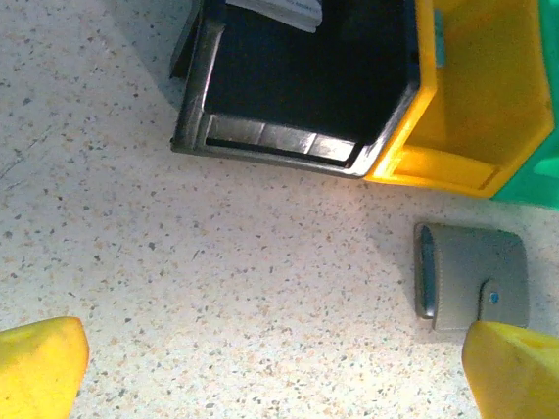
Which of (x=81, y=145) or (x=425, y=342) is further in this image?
(x=425, y=342)

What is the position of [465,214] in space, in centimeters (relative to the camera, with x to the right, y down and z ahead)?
(15.6, 0.4, 32.4)

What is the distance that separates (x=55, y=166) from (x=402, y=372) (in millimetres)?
256

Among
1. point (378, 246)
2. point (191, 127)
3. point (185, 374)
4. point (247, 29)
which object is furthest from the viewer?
point (378, 246)

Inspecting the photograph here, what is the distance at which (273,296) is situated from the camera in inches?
9.23

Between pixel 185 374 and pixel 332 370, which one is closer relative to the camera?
pixel 185 374

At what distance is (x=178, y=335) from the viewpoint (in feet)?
0.676

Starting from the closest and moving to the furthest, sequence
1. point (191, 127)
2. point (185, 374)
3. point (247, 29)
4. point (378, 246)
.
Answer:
1. point (191, 127)
2. point (185, 374)
3. point (247, 29)
4. point (378, 246)

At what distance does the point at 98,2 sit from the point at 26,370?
0.211m

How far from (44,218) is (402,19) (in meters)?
0.216

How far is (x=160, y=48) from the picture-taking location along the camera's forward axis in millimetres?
223

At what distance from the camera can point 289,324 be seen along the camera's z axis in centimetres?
23.7

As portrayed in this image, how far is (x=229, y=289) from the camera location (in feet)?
0.730

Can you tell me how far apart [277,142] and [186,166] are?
0.184 ft

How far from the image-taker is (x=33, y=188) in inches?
7.25

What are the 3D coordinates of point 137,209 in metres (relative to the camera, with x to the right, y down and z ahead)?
(-0.078, 0.000, 0.205)

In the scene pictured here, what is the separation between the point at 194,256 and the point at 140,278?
31mm

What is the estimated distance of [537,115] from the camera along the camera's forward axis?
259mm

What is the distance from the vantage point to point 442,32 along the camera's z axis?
0.330 m

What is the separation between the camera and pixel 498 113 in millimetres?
283

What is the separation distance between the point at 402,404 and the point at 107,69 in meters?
0.287

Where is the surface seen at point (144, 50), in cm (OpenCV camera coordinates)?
(-8.0, -9.4, 21.9)

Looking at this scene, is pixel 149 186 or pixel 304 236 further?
pixel 304 236
